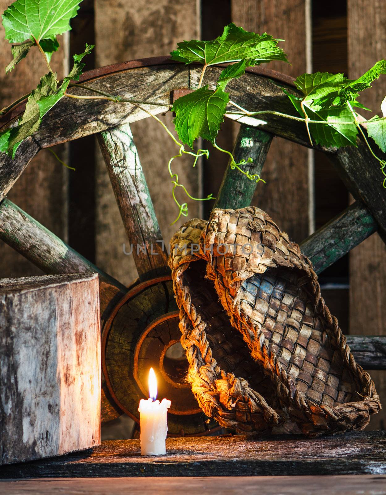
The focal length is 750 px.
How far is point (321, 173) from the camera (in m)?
1.122
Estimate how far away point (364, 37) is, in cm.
101.6
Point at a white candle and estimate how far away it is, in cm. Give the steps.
Location: (152, 421)
Endpoints: (151, 368), (154, 455)
Apparent size = sqrt((154 - 151)^2 + (455 - 368)^2) = 87 px
Physical size ≈ 8.3 cm
Depth = focal length * physical size / apparent size = 750 * 8.3 / 87 = 71.6 cm
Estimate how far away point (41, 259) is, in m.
0.883
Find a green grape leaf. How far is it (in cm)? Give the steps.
Location: (231, 48)
Endpoints: (171, 52), (280, 48)
Apparent size = sqrt((280 - 171)^2 + (52 - 48)^2) = 109 px
Physical size ≈ 11.4 cm
Depth = focal length * physical size / apparent size = 750 * 11.4 / 109 = 78.4 cm
